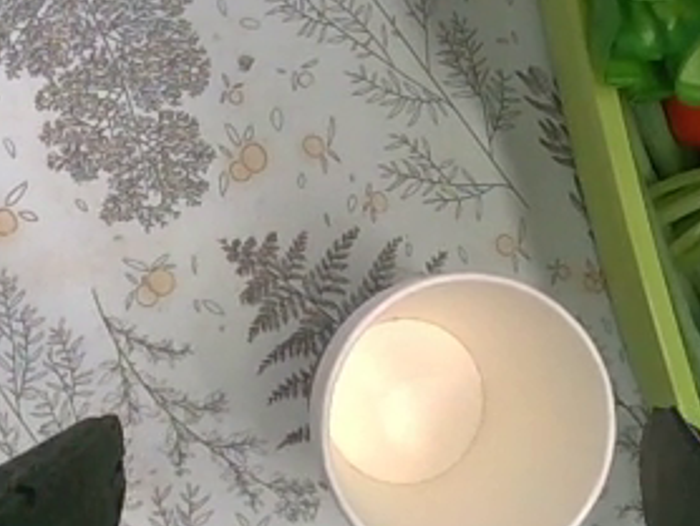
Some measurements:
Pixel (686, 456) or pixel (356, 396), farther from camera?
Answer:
pixel (356, 396)
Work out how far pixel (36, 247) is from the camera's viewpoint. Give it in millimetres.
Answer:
373
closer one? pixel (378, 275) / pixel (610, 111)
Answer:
pixel (610, 111)
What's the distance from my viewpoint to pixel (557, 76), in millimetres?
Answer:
395
